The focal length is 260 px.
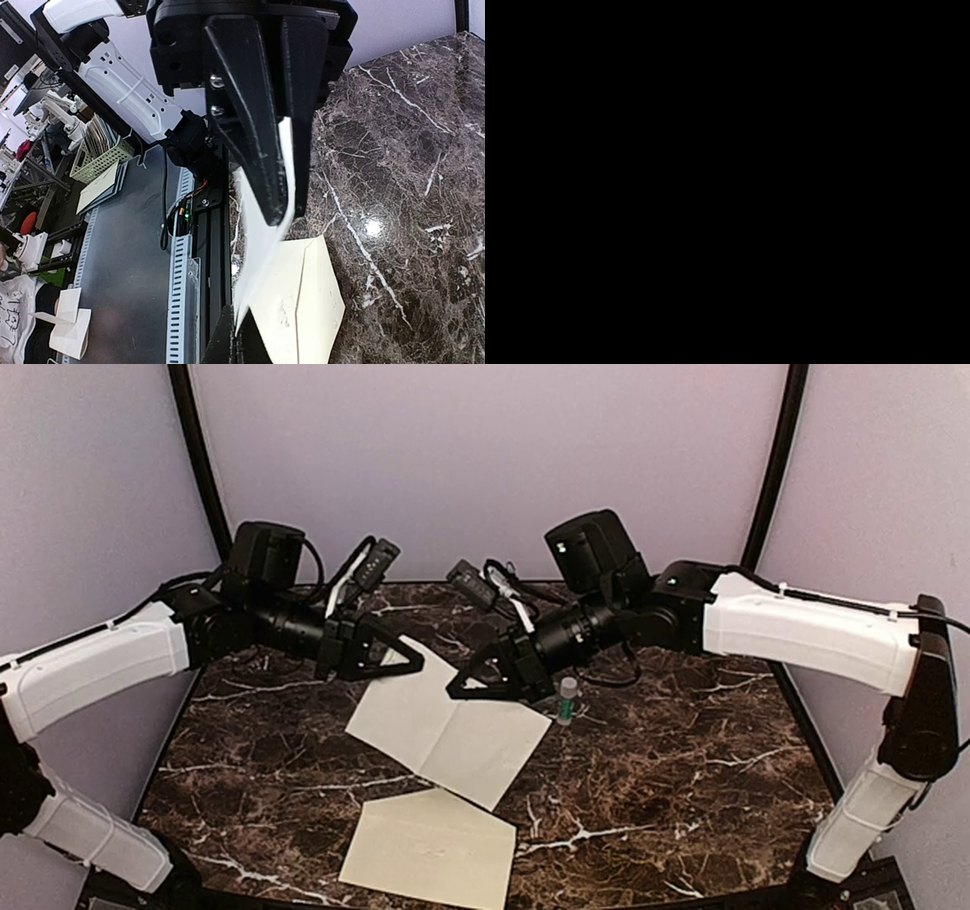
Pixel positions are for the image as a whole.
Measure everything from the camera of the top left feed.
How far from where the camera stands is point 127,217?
619 mm

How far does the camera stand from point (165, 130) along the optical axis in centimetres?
42.3

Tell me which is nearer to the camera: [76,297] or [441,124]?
[441,124]

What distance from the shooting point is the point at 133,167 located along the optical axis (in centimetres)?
74.7

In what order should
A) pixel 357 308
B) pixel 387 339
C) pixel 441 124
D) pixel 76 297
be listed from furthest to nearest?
pixel 76 297, pixel 441 124, pixel 357 308, pixel 387 339

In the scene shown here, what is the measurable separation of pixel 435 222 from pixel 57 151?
4028mm

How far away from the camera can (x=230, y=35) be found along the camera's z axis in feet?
0.283

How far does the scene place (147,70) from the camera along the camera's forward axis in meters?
0.579

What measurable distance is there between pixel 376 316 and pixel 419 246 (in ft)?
0.349

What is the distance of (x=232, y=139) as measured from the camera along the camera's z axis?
11.8cm

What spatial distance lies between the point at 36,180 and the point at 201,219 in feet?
11.229

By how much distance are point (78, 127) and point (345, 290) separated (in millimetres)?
1283

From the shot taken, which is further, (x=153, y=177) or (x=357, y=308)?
(x=153, y=177)

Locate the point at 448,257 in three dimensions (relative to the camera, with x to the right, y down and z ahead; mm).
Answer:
(273, 95, 245)

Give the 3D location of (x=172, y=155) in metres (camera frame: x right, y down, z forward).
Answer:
(-0.114, -0.050, 0.461)

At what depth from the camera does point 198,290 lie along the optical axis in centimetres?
40.3

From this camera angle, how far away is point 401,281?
0.267 meters
